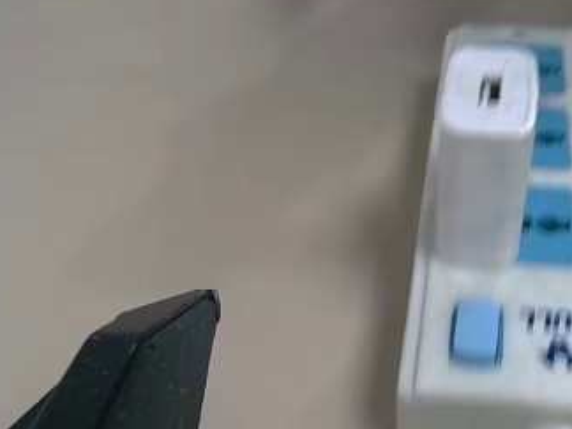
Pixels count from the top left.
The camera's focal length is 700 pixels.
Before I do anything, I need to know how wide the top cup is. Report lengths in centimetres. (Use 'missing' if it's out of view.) missing
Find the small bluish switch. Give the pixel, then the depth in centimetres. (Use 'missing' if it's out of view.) (474,334), 15.4 centimeters
